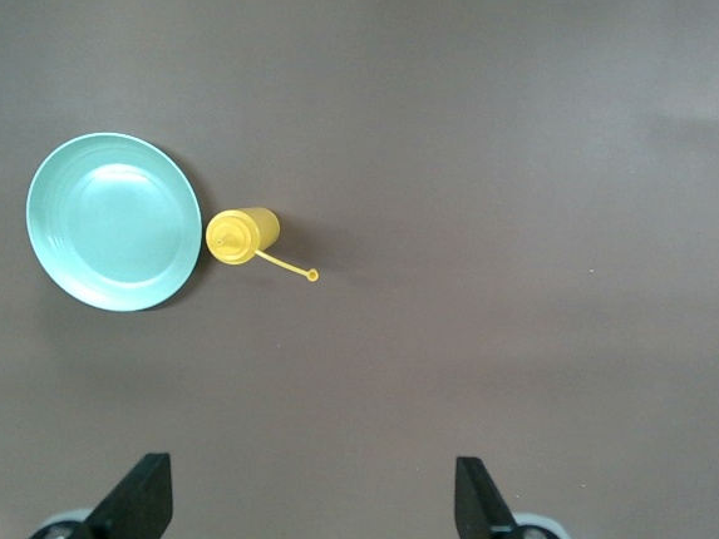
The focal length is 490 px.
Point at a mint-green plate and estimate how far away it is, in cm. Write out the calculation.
Pixel: (113, 216)
Edges: (114, 134), (114, 310)
Apparent size = 310 − 134 = 176 px
True size ≈ 19.6 cm
Distance from the camera = focal length × true size ÷ apparent size = 490 × 19.6 ÷ 176 = 54.6 cm
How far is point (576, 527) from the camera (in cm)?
63.0
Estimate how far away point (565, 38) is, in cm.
51.2
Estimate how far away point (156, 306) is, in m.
0.583
